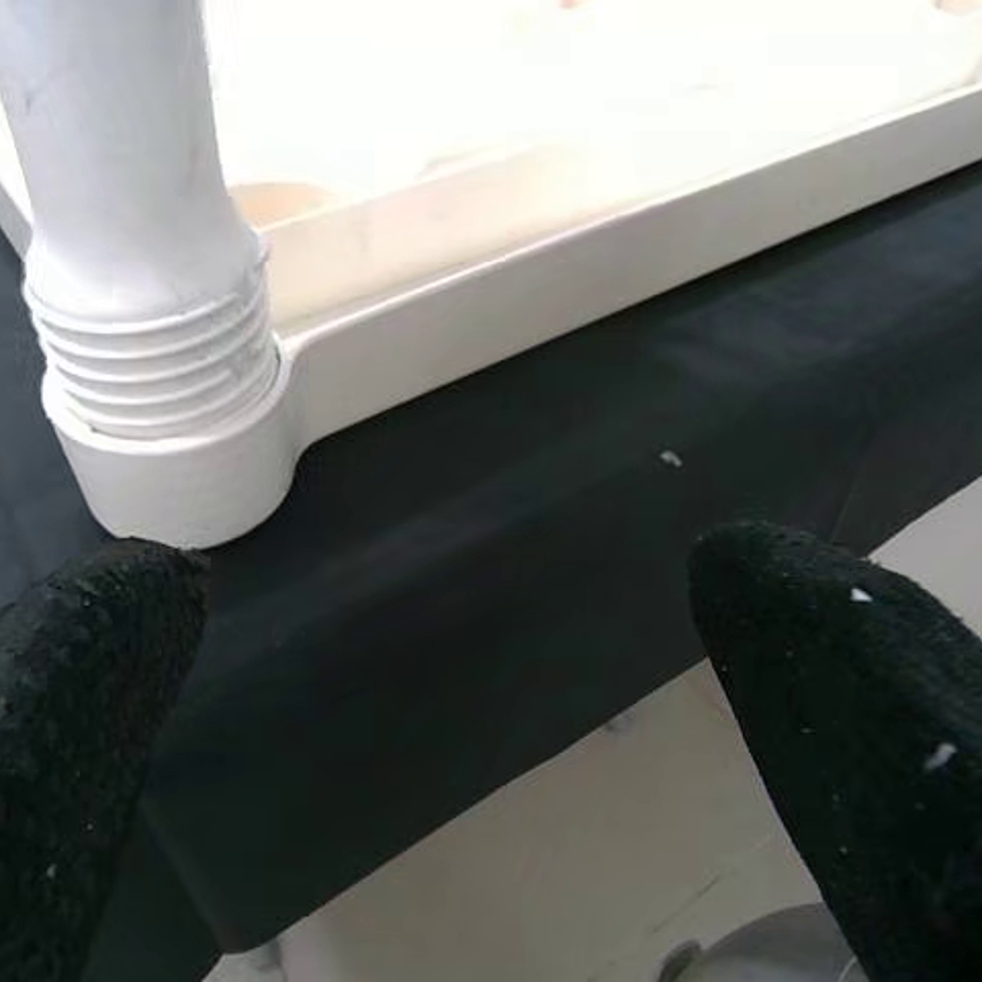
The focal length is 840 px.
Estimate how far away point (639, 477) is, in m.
0.204
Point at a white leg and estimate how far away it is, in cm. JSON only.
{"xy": [144, 264], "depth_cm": 13.6}
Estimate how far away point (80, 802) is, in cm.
6.9
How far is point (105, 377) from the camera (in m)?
0.148
